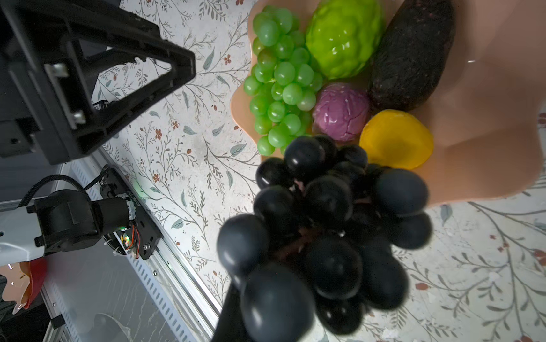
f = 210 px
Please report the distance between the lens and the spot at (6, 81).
Depth: 0.075 m.
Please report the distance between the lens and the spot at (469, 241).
Depth: 0.224 m.
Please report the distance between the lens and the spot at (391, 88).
Depth: 0.188 m.
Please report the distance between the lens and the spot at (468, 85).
Depth: 0.197 m.
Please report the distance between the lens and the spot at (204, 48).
Depth: 0.325 m.
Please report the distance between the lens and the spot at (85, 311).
Depth: 0.518 m.
